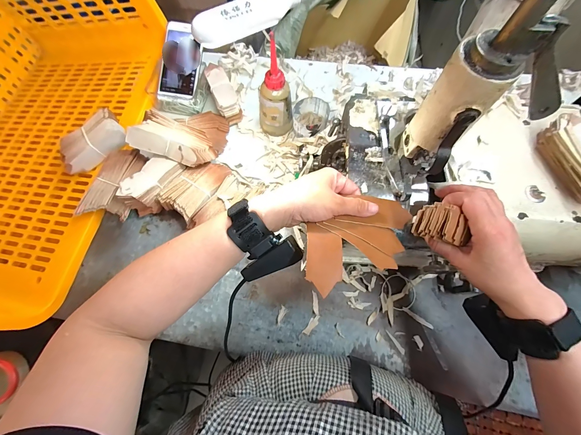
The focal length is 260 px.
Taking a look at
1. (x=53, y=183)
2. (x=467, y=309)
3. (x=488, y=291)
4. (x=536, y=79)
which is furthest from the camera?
(x=53, y=183)

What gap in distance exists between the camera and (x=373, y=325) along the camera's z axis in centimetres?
41.3

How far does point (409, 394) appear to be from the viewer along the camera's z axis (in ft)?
0.939

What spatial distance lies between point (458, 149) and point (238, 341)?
424 millimetres

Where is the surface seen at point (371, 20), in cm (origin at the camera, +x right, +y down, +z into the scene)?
(33.1, -80.6, 106.4)

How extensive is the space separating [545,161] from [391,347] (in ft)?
1.108

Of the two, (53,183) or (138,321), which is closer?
(138,321)

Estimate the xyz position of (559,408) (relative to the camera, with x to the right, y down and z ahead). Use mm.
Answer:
(244, 173, 236)

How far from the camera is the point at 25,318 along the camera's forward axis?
372 millimetres

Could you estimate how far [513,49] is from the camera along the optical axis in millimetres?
180

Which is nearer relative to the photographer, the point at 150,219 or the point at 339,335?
the point at 339,335

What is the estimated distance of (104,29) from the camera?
59.2cm

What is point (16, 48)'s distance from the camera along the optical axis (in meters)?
0.603

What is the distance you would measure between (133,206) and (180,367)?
736mm

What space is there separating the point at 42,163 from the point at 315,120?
1.814 feet

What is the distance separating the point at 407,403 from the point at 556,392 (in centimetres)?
13.0

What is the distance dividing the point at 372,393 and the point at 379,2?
1292 millimetres

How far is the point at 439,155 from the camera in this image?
0.250 meters

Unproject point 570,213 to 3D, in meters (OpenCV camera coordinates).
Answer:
(0.350, -0.006, 0.326)

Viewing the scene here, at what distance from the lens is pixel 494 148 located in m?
0.360

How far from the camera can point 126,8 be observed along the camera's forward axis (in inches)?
20.93

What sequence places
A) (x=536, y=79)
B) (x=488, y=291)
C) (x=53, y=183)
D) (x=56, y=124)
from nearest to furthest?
(x=536, y=79)
(x=488, y=291)
(x=53, y=183)
(x=56, y=124)

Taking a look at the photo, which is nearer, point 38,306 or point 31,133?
point 38,306
